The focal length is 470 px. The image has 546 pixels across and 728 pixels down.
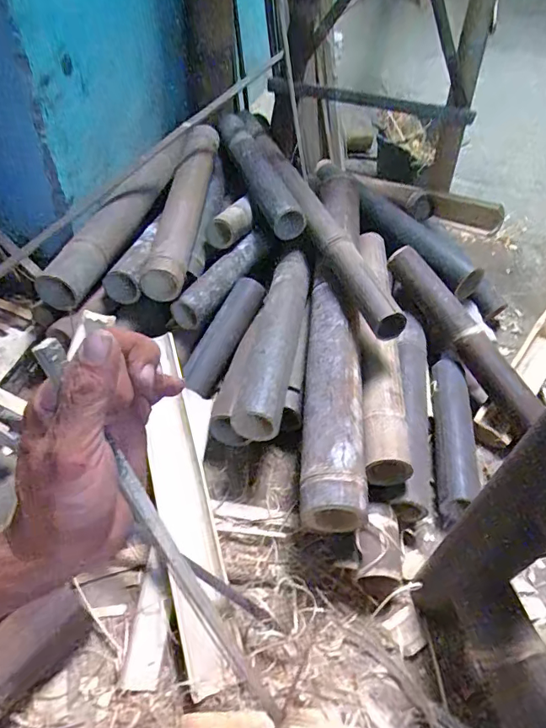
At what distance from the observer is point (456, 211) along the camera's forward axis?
103.4cm

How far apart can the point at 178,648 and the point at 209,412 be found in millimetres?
319

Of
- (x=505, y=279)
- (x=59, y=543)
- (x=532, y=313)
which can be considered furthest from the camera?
(x=505, y=279)

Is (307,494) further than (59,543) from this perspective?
Yes

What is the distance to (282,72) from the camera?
41.33 inches

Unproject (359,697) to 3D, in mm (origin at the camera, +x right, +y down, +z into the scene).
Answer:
(99, 382, 545)

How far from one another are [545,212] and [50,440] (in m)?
1.453

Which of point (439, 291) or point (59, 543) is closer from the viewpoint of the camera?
point (59, 543)

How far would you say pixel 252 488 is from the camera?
714 mm

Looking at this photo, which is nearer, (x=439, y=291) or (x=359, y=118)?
(x=439, y=291)

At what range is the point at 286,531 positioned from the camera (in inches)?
26.05

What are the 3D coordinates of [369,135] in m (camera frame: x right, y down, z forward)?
(0.277, -0.657, 1.363)

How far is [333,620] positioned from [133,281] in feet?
1.958

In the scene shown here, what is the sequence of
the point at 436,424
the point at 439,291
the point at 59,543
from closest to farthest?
the point at 59,543 < the point at 436,424 < the point at 439,291

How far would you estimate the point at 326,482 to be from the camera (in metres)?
0.574

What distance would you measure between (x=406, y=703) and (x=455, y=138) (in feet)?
3.533

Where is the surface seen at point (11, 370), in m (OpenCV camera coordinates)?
(-0.410, 0.010, 0.745)

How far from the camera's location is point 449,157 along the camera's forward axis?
110.6cm

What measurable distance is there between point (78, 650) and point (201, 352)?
465 millimetres

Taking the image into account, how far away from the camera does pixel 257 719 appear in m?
0.495

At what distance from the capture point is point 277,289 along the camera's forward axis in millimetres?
854

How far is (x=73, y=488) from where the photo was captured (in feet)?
0.774

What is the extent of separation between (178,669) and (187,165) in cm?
89.6
